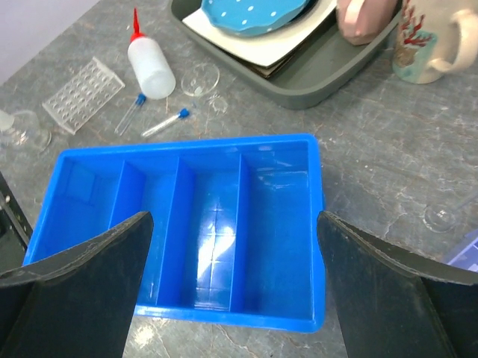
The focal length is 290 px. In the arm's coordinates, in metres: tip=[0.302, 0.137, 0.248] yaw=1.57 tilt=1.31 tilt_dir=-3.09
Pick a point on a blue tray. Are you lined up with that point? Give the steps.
Blue tray: at (261, 275)
Going straight down, the gripper lands at: (278, 275)
Offset right in the image ≈ -0.020 m
Offset up in the image ≈ 0.001 m
Image right, in the arm's axes = (cos(yaw), sin(yaw)) = (cos(1.57), sin(1.57)) = (0.001, 1.000)
Image up, in the arm's axes = (-sin(yaw), cos(yaw)) = (-1.000, 0.001)
Move = offset right × image right + offset up × image up = -0.020 × (0.001, 1.000) + 0.001 × (-1.000, 0.001) = (-0.001, -0.020) m
Goal = tip + move = (0.302, 0.137) + (-0.001, -0.020) = (0.301, 0.117) m
Distance to move = √((-0.001)² + (-0.020)²) = 0.02002 m
Lined up (within 0.02 m)? 0.02002 ≥ 0.02, so no
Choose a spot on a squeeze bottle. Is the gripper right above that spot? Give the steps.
Squeeze bottle: at (153, 74)
Going straight down, the gripper lands at: (278, 275)
Offset right in the image ≈ -0.170 m
Offset up in the image ≈ 0.304 m
Image right, in the arm's axes = (cos(yaw), sin(yaw)) = (cos(1.57), sin(1.57)) = (0.001, 1.000)
Image up, in the arm's axes = (-sin(yaw), cos(yaw)) = (-1.000, 0.001)
Move = offset right × image right + offset up × image up = -0.170 × (0.001, 1.000) + 0.304 × (-1.000, 0.001) = (-0.304, -0.170) m
Goal = tip + move = (0.302, 0.137) + (-0.304, -0.170) = (-0.002, -0.033) m
Distance to move = √((-0.304)² + (-0.170)²) = 0.348 m
Lined up (within 0.02 m)? 0.348 ≥ 0.02, so no
